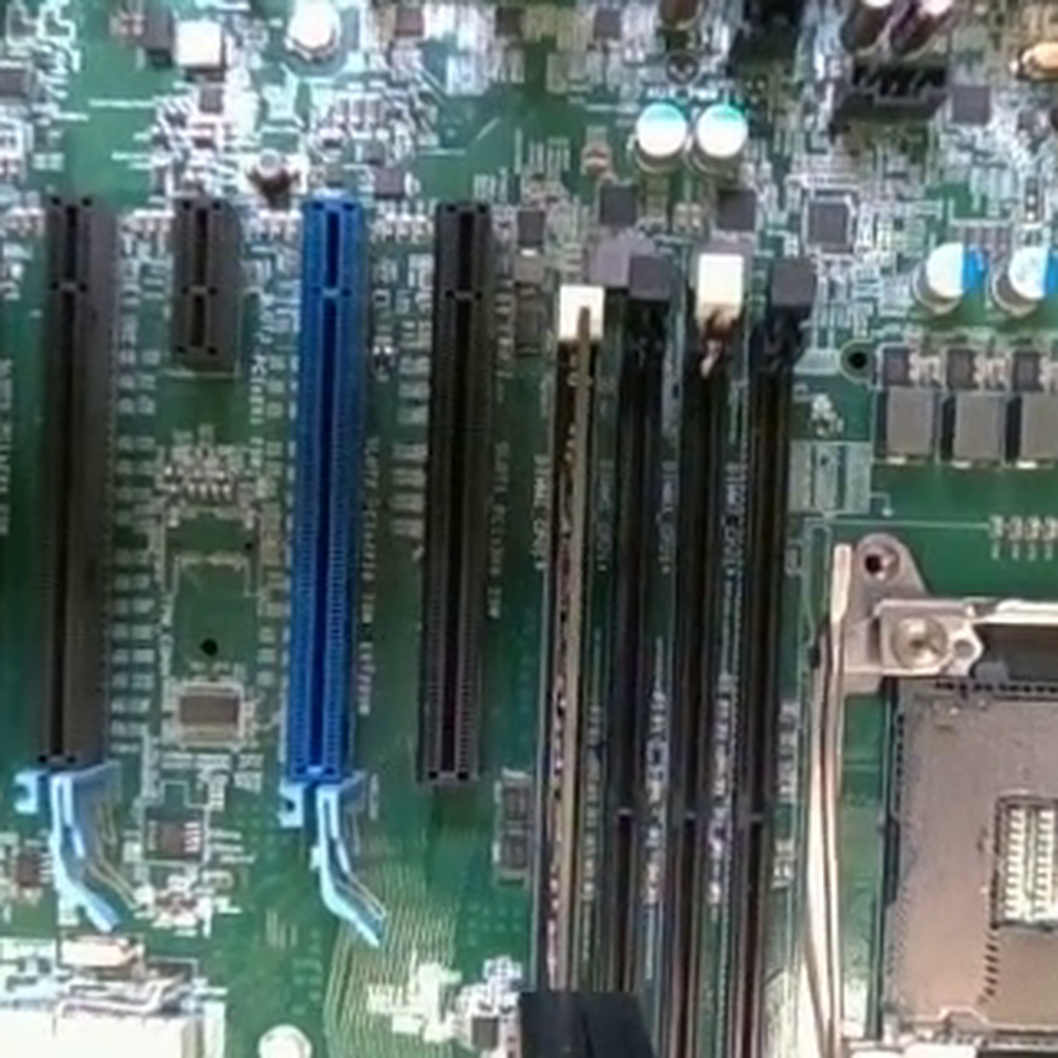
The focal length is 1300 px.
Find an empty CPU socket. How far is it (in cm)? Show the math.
Position in the image: (1049, 815)
Edges: (1038, 1046), (1053, 687)
Span in the image = √((1053 − 1038)² + (1046 − 687)²) = 359 px
Real span ≈ 5.8 cm
Depth = focal length × real span ÷ span in the image = 1300 × 5.8 ÷ 359 = 21.0 cm
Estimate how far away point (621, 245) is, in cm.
20.3
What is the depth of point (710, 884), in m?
0.208
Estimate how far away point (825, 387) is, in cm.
20.7
